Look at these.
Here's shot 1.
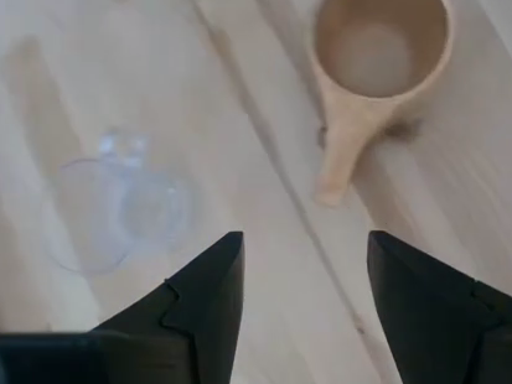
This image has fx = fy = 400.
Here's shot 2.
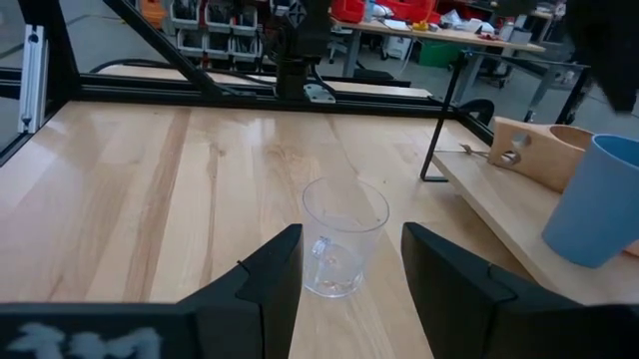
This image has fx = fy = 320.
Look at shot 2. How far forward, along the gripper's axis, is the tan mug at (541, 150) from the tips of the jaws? 11.7 inches
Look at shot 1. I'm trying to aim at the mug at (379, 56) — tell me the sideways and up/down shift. Right 2.7 inches / up 1.7 inches
